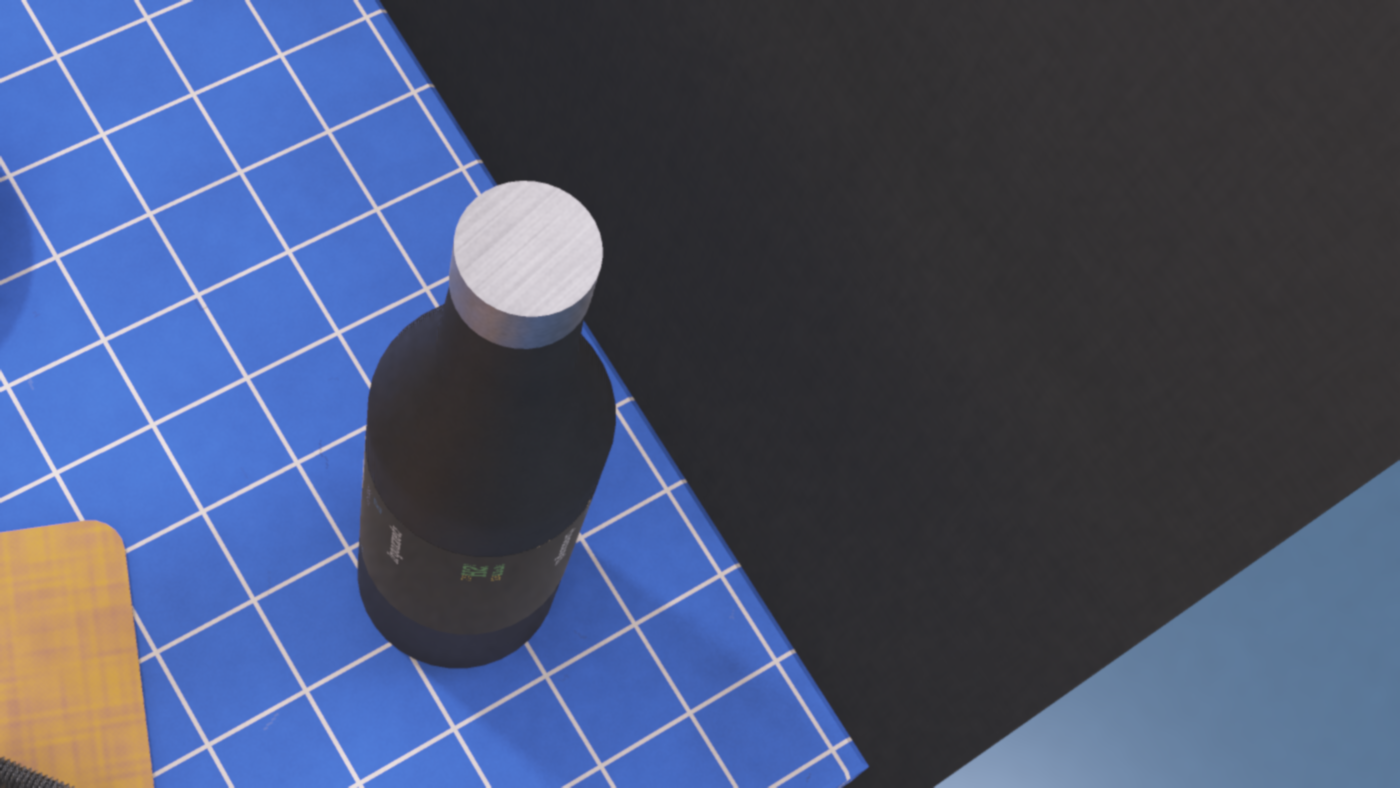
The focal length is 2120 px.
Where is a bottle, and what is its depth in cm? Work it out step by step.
Pixel: (486, 435)
Opposite edges: (371, 381), (603, 466)
Apparent size = sqrt((603 - 371)^2 + (466 - 381)^2) = 247 px
Actual size: about 5.9 cm
Depth = focal length * actual size / apparent size = 2120 * 5.9 / 247 = 50.6 cm
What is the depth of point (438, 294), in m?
0.67
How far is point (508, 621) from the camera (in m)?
0.59
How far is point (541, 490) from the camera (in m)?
0.50
